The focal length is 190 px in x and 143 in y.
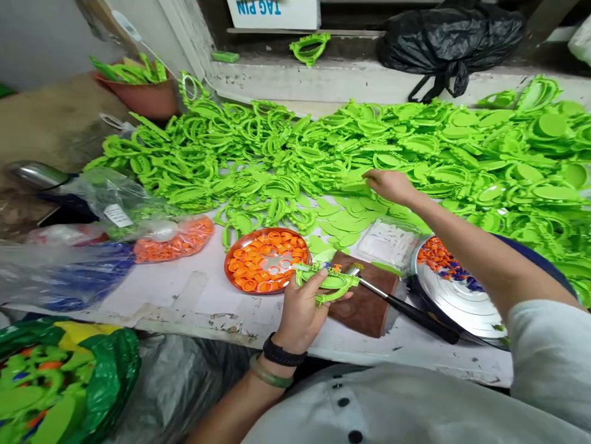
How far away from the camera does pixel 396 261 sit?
1.290ft

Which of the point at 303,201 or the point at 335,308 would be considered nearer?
the point at 335,308

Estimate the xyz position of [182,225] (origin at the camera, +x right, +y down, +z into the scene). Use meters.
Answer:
(-0.242, 0.011, 0.457)

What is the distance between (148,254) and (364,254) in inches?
17.83

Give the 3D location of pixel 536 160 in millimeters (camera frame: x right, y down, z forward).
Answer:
(607, -207, 407)

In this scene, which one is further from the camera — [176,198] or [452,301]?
[176,198]

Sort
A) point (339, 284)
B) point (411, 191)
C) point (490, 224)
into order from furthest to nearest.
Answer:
point (490, 224), point (411, 191), point (339, 284)

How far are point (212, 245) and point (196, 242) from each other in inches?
1.44

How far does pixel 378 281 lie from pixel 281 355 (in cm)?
21.7

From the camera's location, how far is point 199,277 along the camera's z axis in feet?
1.452

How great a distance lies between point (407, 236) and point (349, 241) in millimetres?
138

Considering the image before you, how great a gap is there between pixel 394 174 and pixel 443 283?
31.6 centimetres

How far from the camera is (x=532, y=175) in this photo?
37.2 cm

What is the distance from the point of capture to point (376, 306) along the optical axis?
325 millimetres

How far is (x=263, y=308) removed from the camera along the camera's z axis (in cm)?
38.2

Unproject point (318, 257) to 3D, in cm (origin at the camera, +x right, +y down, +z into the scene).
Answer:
(5.4, 10.4, 42.2)

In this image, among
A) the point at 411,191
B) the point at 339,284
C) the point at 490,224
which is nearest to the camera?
the point at 339,284

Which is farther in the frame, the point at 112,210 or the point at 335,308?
the point at 112,210

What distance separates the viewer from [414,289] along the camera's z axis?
0.343 m

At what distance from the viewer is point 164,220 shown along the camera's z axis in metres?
0.463

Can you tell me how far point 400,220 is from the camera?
438mm

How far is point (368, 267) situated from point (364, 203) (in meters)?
0.231

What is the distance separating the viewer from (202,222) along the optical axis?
492 mm
